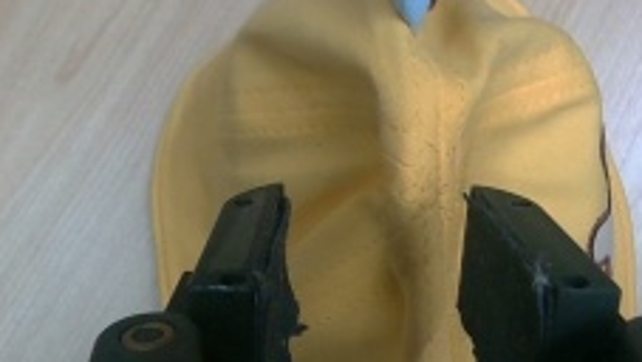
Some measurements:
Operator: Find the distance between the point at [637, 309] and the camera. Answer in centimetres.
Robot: 23.7
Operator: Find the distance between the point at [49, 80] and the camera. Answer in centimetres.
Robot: 26.5
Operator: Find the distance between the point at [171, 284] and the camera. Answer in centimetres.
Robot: 23.9
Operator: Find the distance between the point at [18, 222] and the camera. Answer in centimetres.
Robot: 25.9
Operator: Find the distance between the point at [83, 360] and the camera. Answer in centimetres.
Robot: 25.1
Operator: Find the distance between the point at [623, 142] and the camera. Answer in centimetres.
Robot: 24.5
